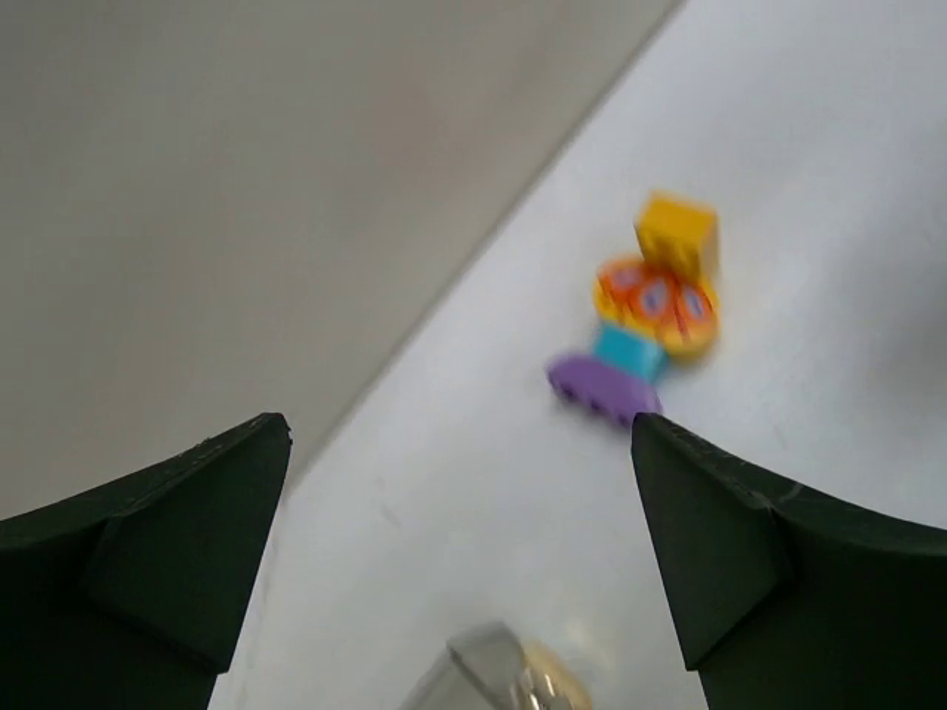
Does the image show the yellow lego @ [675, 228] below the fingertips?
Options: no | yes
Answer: no
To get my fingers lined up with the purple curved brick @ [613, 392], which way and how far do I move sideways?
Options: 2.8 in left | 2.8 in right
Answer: 2.8 in right
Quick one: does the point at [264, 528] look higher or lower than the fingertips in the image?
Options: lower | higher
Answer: lower
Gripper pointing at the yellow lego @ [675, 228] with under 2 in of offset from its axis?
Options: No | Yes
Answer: No
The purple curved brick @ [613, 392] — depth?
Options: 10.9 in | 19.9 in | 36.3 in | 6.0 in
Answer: 10.9 in
